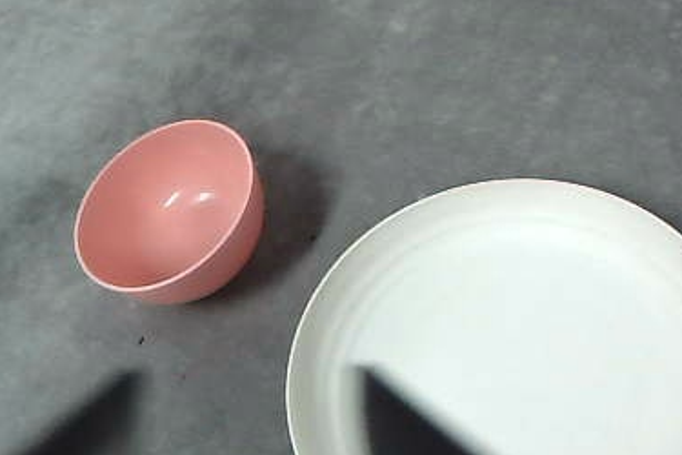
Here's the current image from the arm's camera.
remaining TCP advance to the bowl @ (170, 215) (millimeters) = 385
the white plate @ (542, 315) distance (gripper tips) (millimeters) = 309
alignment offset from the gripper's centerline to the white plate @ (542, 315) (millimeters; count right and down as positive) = [143, 125]
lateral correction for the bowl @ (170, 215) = left
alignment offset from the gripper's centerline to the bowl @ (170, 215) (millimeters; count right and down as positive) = [-48, 132]
